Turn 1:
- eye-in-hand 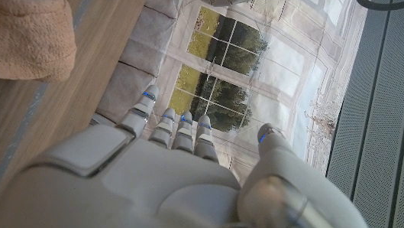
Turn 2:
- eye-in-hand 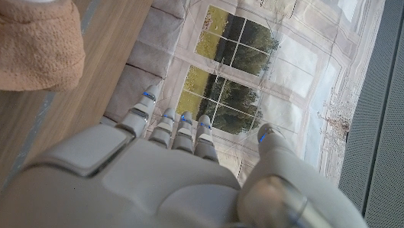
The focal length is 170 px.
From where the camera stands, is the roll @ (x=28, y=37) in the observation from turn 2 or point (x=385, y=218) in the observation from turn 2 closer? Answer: Closer: the roll @ (x=28, y=37) in the observation from turn 2
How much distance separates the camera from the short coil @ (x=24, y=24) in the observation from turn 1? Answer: It's roughly 122 millimeters from the lens.
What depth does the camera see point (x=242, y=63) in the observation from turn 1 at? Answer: I'd estimate 579 millimeters.
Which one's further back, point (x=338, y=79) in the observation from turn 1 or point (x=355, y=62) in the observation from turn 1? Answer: Point (x=355, y=62) in the observation from turn 1 sits farther back.
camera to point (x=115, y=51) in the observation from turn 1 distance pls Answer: That's 444 millimeters.
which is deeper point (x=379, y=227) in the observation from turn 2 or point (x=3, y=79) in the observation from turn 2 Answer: That's point (x=379, y=227) in the observation from turn 2.
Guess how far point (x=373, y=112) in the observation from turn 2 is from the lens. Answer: 1306 millimeters or so.
